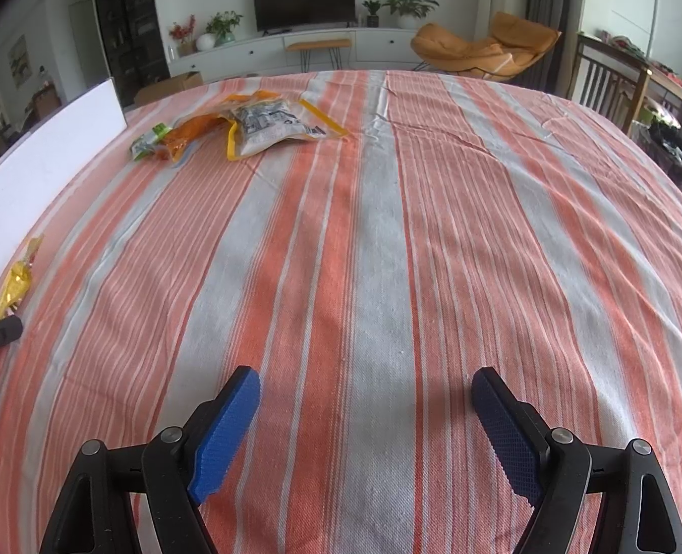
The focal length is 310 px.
Operator: If I'm looking through this camera, how far away is the surface at (293, 95)?
Options: 119 mm | 330 mm | 198 mm | 71 mm
Robot: 330 mm
Operator: Tell which is farther away: the surface at (474, 507) or the surface at (166, 130).
Options: the surface at (474, 507) | the surface at (166, 130)
Robot: the surface at (166, 130)
Operator: From the camera's point of view, is the surface at (265, 332) or the surface at (438, 472) farther away?
Options: the surface at (438, 472) | the surface at (265, 332)
Robot: the surface at (265, 332)
Operator: Estimate depth: the surface at (521, 404).
Options: 17 mm | 36 mm | 77 mm
Robot: 77 mm
Operator: What's the z-distance of the surface at (577, 183) from the camera?
Options: 191 mm | 341 mm
Robot: 191 mm
